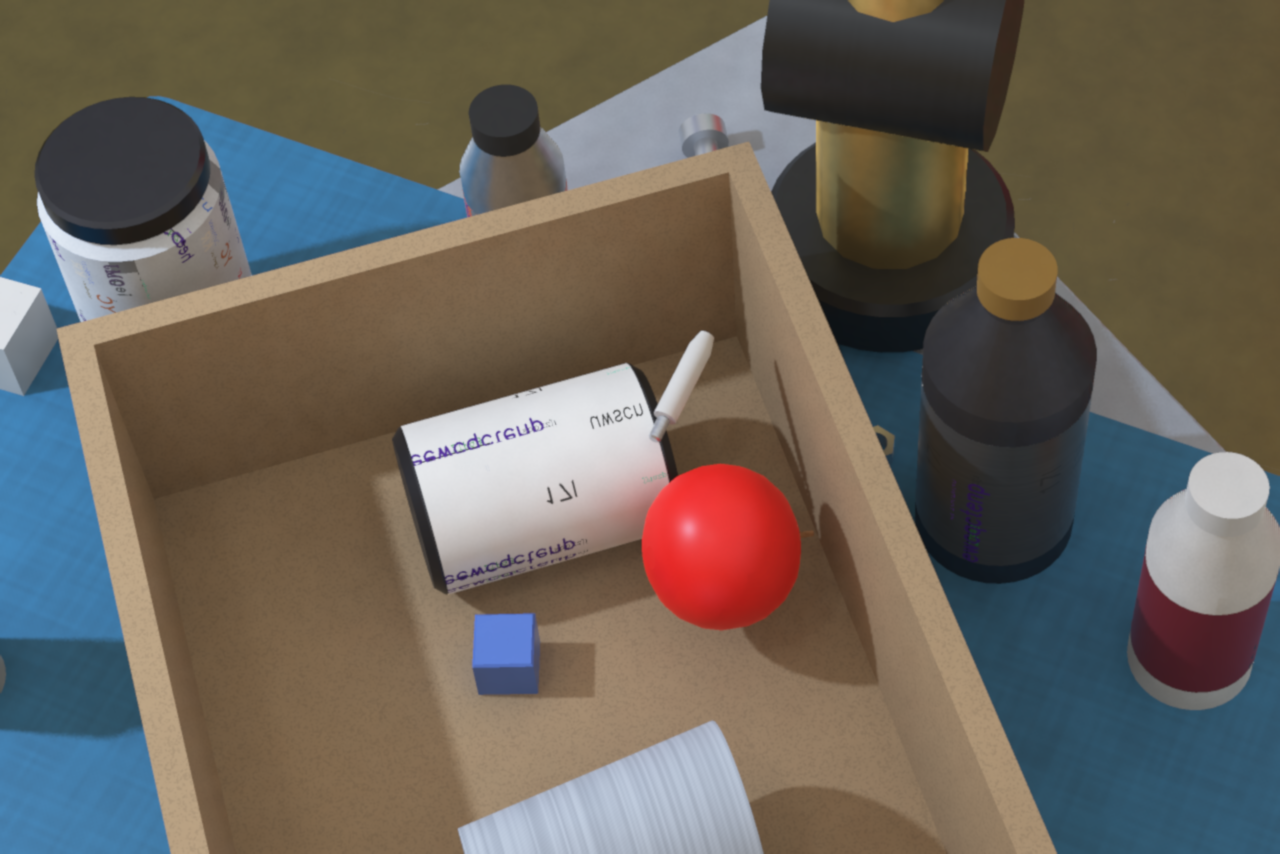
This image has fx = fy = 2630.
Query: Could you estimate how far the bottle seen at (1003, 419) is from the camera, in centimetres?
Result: 102.7
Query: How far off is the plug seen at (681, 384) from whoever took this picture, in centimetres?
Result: 109.4
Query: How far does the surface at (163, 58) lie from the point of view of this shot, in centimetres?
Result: 243.7
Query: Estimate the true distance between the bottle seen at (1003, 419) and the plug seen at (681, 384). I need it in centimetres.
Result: 14.2
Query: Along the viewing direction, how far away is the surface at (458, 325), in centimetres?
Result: 113.9
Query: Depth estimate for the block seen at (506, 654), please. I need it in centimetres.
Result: 109.0
